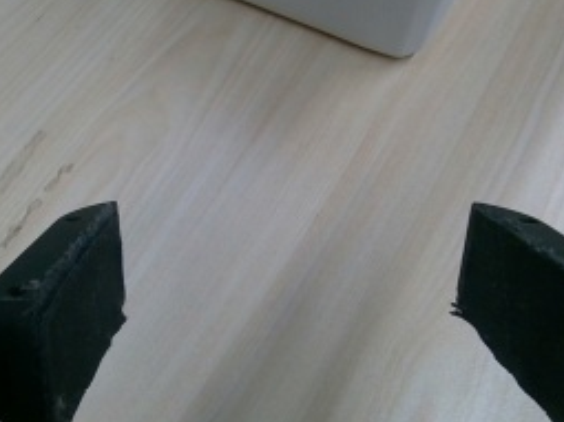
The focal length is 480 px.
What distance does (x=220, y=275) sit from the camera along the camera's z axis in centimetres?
21.3

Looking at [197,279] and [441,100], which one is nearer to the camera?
[197,279]

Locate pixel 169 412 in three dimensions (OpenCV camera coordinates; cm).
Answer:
(-4.6, 8.2, 19.4)

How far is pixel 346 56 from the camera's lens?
0.819 feet

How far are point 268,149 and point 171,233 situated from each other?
0.06 metres

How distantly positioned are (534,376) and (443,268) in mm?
130

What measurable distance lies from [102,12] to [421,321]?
237 mm

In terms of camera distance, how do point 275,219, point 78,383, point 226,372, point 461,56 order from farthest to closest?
point 461,56
point 275,219
point 226,372
point 78,383

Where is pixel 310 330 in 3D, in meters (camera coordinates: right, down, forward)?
(0.012, 0.050, 0.203)

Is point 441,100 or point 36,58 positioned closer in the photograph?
point 441,100

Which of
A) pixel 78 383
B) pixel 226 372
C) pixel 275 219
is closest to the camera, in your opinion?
pixel 78 383

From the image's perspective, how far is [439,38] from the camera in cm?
25.1

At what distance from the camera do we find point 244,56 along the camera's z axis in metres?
0.25

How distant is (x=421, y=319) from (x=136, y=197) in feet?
0.46

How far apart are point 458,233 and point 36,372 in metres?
0.19

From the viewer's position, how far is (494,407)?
0.19 metres

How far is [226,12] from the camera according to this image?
263 mm

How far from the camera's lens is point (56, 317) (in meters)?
0.07

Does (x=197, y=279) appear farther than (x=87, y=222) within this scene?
Yes

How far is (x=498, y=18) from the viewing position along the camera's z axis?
0.25 m

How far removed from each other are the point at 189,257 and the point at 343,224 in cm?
7.1

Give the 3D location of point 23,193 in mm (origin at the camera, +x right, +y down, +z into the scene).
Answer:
(-129, -9, 230)

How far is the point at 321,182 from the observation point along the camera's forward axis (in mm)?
226
